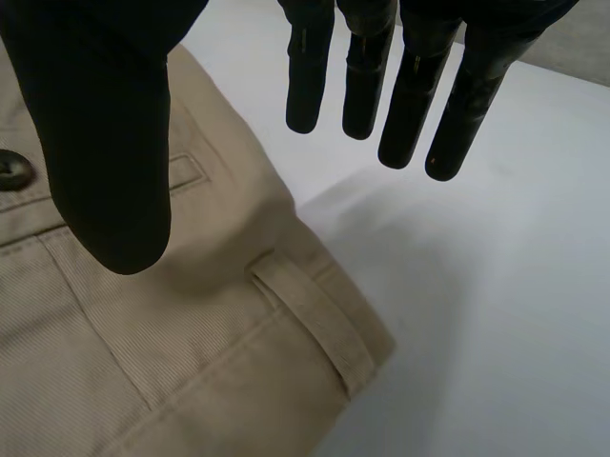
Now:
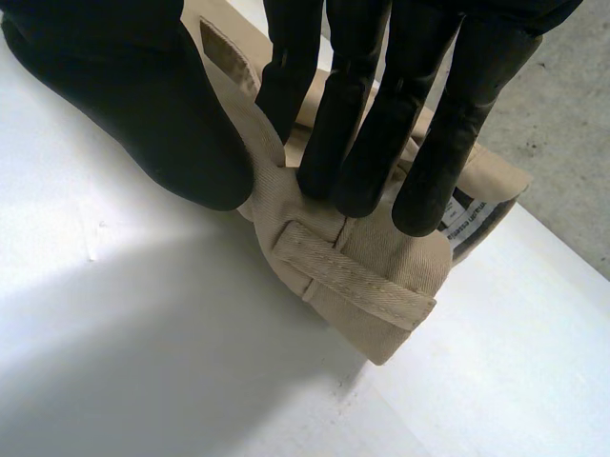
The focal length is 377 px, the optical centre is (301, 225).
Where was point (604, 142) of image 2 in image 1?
out of view
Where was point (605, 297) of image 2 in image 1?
out of view
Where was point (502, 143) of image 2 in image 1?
[596, 33]
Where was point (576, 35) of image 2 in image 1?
out of view
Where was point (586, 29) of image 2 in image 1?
out of view
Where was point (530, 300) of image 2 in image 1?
out of view
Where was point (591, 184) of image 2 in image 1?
out of view
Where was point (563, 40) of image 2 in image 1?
out of view
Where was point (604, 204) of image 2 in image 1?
out of view
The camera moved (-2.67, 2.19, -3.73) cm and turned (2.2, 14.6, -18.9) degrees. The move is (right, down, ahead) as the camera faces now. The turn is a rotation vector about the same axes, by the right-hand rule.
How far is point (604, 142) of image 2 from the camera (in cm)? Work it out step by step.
Same point in image 1: out of view, so can't triangulate
Estimated depth: about 52.4 cm
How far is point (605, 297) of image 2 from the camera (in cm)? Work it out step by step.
Same point in image 1: out of view, so can't triangulate
Estimated depth: about 50.6 cm
